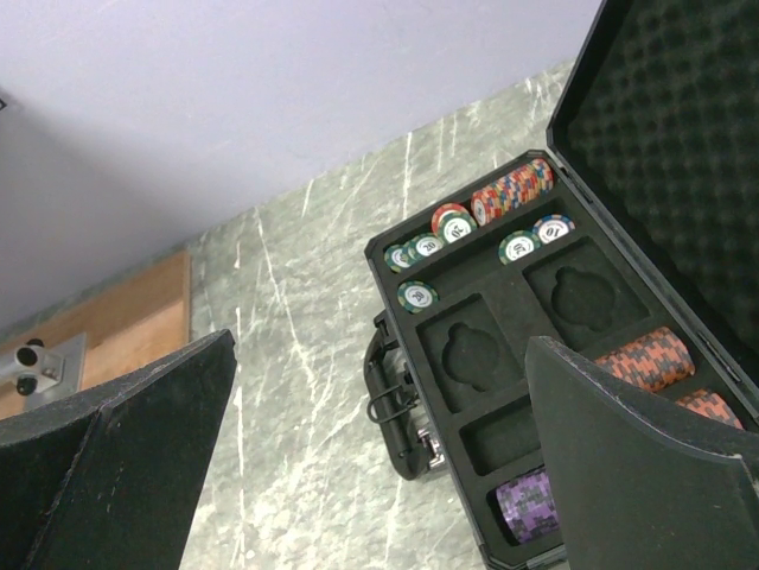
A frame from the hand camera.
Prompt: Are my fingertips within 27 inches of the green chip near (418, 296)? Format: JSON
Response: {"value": true}

